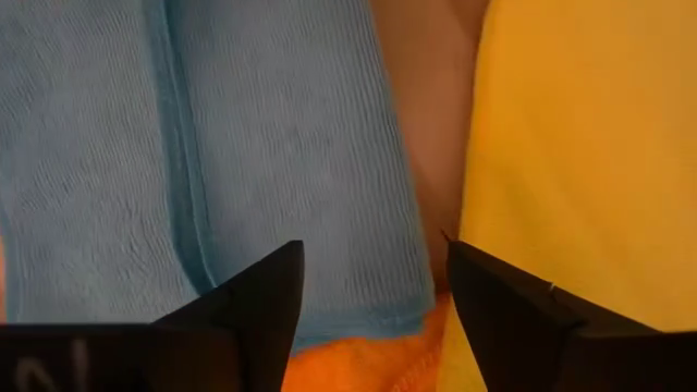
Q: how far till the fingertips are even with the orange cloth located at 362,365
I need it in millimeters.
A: 9 millimeters or so.
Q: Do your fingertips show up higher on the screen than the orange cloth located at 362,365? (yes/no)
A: Yes.
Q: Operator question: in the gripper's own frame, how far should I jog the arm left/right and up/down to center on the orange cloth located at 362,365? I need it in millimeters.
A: You'd move 6 millimeters to the left and 52 millimeters down.
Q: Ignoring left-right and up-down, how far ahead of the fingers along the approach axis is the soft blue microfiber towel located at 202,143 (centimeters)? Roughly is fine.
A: Roughly 6 centimeters.
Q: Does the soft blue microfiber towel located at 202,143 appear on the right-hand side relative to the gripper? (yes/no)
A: No
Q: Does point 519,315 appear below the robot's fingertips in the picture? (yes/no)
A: Yes.
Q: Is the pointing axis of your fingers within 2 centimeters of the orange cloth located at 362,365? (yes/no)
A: No
